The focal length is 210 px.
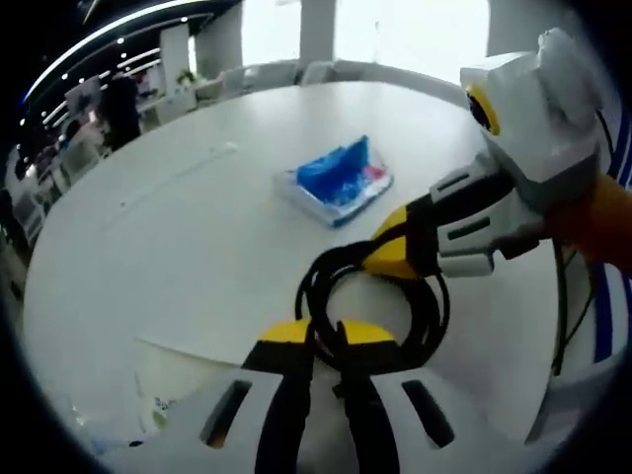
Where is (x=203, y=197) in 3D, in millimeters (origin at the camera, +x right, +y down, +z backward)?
(-158, -46, -239)

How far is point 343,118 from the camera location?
18.73 inches

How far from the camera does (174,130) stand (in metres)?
0.483

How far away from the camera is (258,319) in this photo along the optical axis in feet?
0.462

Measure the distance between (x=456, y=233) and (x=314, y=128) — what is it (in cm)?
38.7

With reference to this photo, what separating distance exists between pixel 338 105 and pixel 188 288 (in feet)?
2.126

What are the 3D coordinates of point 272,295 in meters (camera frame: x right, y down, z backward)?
(-0.041, 0.050, -0.155)

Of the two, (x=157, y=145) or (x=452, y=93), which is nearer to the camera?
(x=157, y=145)

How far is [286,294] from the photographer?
0.514 feet

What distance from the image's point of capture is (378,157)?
0.320 m

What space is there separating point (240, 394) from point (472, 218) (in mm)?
133

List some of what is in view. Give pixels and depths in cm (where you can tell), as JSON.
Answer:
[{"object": "white table", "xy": [189, 228], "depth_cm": 20.0}, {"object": "black cable", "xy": [432, 313]}, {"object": "blue packet", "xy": [337, 179], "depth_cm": 23.6}]

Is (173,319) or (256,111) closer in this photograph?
(173,319)

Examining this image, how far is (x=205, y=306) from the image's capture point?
0.143m

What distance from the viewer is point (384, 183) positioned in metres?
0.262

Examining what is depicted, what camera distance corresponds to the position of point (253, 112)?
1.727ft

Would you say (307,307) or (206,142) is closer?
(307,307)

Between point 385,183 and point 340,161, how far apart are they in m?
0.070
